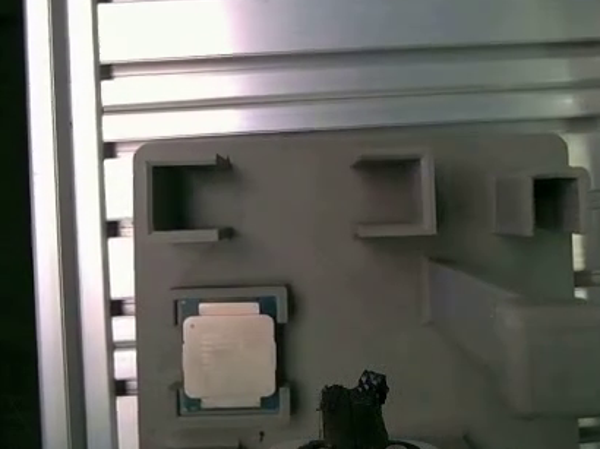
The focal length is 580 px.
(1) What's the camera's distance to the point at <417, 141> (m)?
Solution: 0.290 m.
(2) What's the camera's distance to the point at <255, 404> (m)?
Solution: 0.279 m.
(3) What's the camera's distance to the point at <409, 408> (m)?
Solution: 0.292 m.
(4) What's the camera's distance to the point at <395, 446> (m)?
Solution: 0.117 m.
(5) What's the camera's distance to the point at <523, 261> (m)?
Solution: 0.289 m.
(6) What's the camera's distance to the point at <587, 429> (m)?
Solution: 0.299 m.
